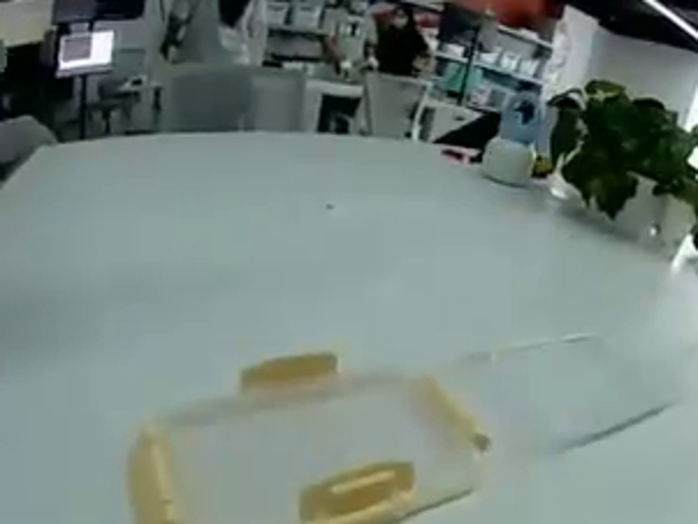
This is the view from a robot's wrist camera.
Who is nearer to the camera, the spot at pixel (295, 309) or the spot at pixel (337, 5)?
The spot at pixel (295, 309)
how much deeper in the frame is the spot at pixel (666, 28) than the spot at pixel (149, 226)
About 3.88 m
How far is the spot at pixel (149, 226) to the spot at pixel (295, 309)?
About 0.26 m
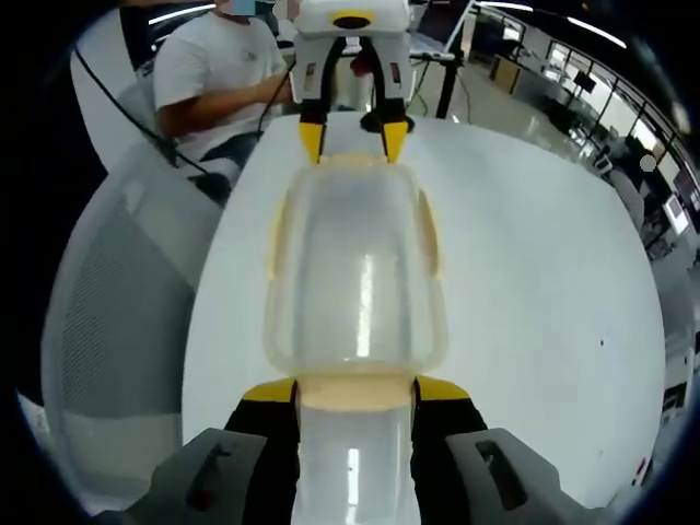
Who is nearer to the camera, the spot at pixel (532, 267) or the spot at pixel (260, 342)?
The spot at pixel (260, 342)
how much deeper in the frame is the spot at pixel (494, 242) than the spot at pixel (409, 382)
About 0.16 m
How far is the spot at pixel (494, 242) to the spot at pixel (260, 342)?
About 0.31 m
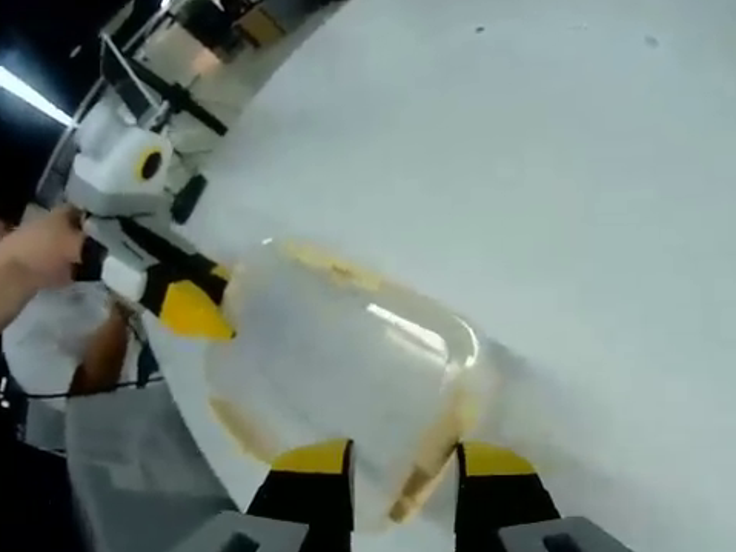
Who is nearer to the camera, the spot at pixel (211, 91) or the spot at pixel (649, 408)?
The spot at pixel (649, 408)
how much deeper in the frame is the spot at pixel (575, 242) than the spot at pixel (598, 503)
About 0.06 m
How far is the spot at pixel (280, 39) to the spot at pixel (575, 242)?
About 4.89 m
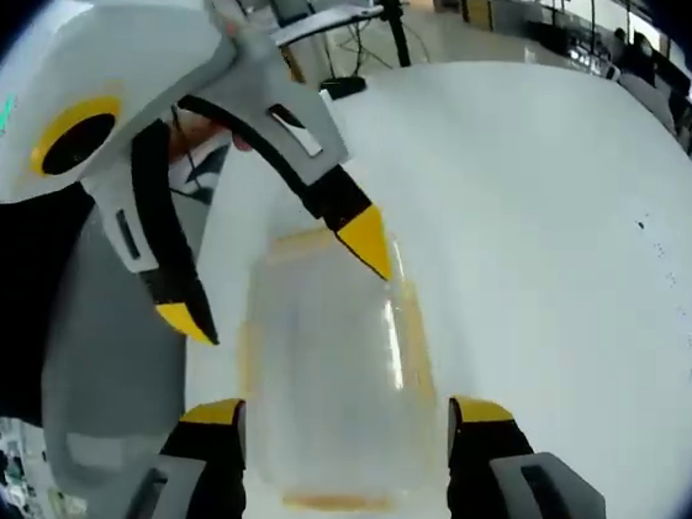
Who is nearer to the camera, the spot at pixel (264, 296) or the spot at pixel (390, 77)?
The spot at pixel (264, 296)
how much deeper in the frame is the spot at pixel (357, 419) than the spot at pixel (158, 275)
About 0.07 m
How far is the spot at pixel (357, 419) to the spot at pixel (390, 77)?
About 0.58 m
